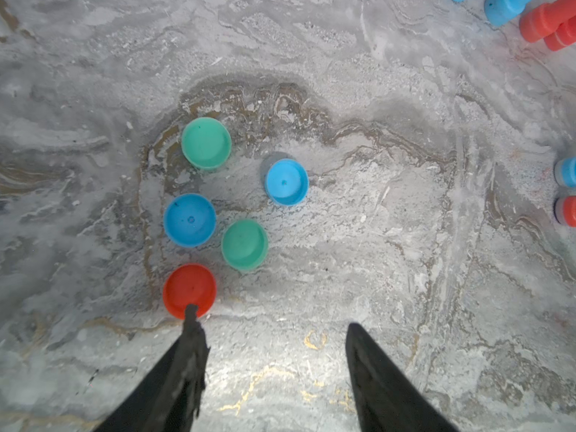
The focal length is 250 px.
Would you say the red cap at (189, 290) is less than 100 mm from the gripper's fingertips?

Yep

